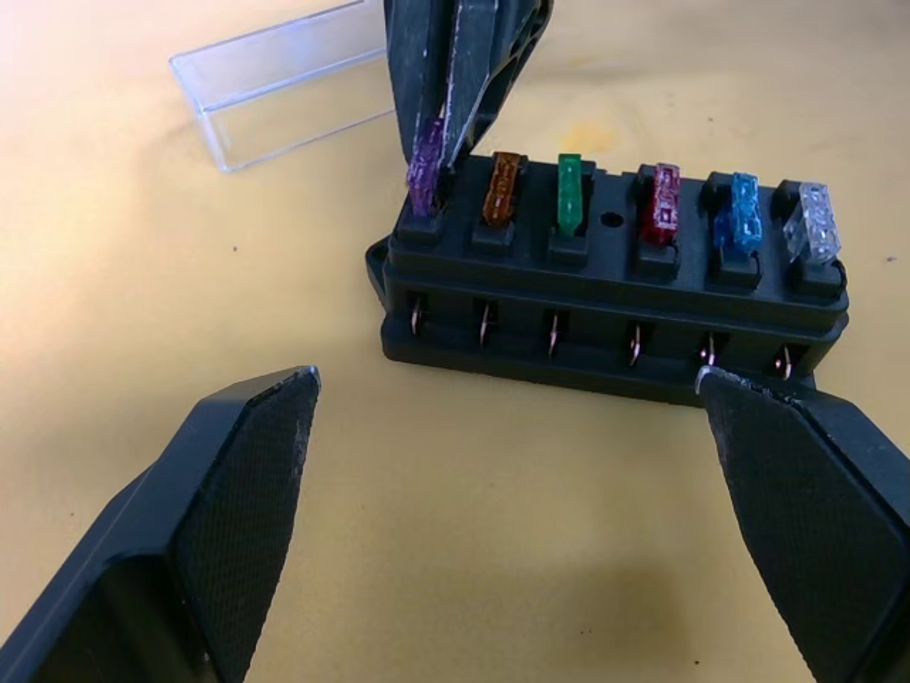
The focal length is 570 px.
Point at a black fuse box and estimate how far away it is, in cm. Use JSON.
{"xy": [607, 312], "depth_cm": 11.6}
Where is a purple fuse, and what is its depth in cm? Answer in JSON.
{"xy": [428, 150], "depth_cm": 11.3}
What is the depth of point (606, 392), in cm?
12.8
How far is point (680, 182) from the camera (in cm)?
12.9
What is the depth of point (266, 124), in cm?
19.3
